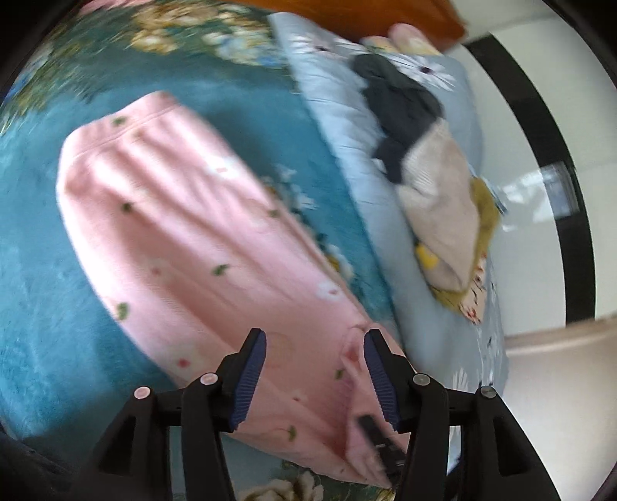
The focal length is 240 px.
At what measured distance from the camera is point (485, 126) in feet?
2.668

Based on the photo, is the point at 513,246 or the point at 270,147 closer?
the point at 270,147

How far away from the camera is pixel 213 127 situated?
0.899 feet

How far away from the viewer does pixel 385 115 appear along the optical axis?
1.423ft

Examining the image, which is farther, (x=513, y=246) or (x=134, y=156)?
(x=513, y=246)

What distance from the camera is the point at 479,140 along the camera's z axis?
729 mm

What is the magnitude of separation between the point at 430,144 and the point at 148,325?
51.0cm

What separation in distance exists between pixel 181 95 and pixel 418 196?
17.77 inches

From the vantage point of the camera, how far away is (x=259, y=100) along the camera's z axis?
33.8 cm

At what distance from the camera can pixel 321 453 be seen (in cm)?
20.4

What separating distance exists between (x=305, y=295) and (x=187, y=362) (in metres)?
0.153

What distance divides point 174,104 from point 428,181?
1.470ft

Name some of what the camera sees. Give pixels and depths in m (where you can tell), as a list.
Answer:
- teal blanket [35, 301]
- pink garment [185, 231]: 0.211 m

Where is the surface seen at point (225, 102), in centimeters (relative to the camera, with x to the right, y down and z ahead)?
(-13.6, -26.1, 29.3)

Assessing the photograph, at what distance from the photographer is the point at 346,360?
0.284 m

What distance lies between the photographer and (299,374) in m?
0.249

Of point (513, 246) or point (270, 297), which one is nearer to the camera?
point (270, 297)

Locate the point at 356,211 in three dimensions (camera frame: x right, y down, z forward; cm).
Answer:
(7.7, -9.2, 38.9)
